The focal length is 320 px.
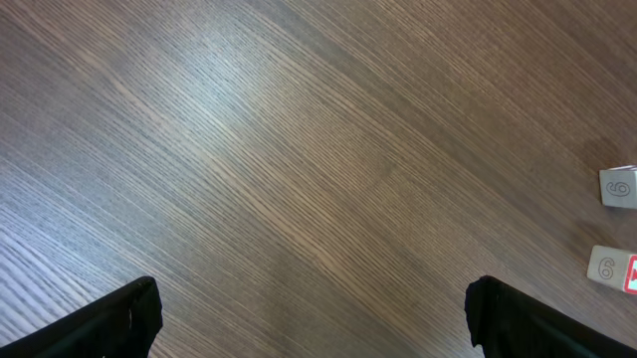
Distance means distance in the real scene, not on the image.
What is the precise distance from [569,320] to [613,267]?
263 mm

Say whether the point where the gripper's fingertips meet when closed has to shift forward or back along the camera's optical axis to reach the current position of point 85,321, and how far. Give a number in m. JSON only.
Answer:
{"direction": "back", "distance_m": 0.029}

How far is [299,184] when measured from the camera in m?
0.247

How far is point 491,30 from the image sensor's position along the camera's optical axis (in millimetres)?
259

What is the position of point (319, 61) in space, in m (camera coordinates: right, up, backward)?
(0.000, 0.091, -0.246)

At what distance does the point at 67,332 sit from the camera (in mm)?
62

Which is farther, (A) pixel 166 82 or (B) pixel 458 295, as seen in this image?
(B) pixel 458 295

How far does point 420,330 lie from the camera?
10.22 inches

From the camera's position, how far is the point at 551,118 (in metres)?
0.266

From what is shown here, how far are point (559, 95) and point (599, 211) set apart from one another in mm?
104

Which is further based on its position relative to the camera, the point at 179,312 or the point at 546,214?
the point at 546,214

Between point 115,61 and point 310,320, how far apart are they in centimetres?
24.1

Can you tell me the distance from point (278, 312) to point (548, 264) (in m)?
0.228

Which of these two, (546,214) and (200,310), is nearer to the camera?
(200,310)

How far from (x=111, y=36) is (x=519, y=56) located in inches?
12.37

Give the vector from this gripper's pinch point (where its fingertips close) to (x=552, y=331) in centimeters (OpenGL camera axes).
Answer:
(4.8, 0.3, 3.0)

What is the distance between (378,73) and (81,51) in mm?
218

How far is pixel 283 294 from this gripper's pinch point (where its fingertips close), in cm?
16.5

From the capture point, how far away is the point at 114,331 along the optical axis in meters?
0.075

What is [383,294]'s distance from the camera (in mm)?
256

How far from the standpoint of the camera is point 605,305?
10.83 inches

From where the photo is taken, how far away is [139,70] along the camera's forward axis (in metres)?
0.233

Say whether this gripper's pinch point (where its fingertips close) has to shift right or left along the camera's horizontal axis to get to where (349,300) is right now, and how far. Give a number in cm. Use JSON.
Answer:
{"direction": "right", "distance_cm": 2.4}

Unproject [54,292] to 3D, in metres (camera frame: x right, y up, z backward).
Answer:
(-0.193, -0.082, -0.232)

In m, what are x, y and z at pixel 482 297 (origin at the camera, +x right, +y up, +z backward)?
(0.046, -0.034, -0.091)
